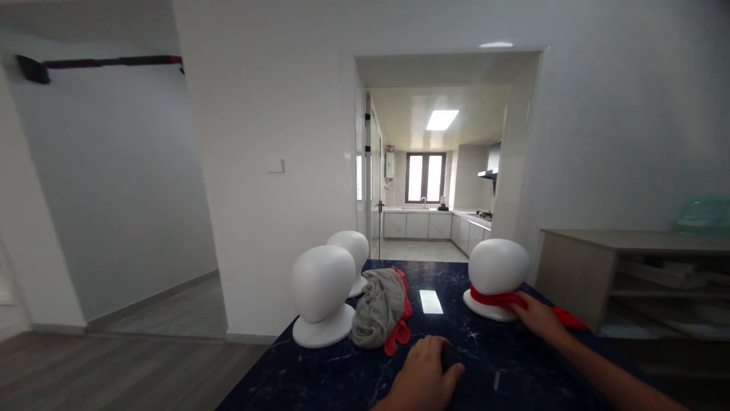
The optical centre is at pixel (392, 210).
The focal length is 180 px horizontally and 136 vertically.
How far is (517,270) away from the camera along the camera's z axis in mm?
535

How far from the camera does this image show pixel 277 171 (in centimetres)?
92.8

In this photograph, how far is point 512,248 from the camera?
0.553 metres

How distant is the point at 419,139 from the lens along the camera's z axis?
3.528 meters

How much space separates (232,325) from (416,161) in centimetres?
417.2

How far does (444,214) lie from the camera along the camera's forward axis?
387.1 cm

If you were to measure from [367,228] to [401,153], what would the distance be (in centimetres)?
317.7

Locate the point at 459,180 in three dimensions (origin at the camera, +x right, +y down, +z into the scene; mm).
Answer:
(1383, -825, 3678)

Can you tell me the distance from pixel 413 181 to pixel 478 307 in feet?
12.912

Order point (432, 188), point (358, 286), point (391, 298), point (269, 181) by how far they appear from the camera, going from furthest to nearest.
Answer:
point (432, 188), point (269, 181), point (358, 286), point (391, 298)

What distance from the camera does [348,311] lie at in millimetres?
517

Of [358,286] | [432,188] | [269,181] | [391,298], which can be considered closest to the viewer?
[391,298]

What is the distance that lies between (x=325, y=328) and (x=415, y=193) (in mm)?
4067

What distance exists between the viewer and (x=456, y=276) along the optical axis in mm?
799

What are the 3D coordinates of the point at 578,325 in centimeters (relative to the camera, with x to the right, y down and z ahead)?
(54.4, 44.2, 52.2)

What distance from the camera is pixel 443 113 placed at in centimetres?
193.6

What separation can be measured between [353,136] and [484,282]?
3.060ft

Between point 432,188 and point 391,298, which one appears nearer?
point 391,298

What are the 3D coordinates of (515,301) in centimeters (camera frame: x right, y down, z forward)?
(34.5, 33.6, 50.1)

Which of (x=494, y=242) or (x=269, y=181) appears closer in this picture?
(x=494, y=242)

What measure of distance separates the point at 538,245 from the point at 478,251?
2.270 ft

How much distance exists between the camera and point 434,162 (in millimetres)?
4103

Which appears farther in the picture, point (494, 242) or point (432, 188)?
point (432, 188)
